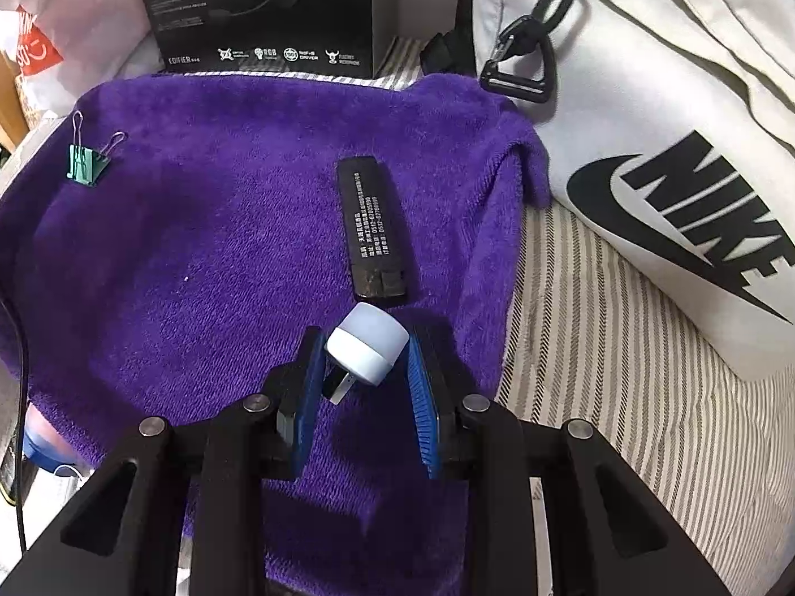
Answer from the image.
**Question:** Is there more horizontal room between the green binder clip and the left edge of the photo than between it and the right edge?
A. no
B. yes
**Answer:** A.

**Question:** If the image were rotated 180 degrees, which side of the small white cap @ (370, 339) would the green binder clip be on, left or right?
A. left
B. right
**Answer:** B.

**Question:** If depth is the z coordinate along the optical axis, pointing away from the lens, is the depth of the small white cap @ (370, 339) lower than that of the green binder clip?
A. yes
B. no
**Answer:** A.

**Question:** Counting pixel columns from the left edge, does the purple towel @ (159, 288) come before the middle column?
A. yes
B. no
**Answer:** A.

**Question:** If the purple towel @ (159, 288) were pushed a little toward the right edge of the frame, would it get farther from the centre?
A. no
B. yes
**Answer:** A.

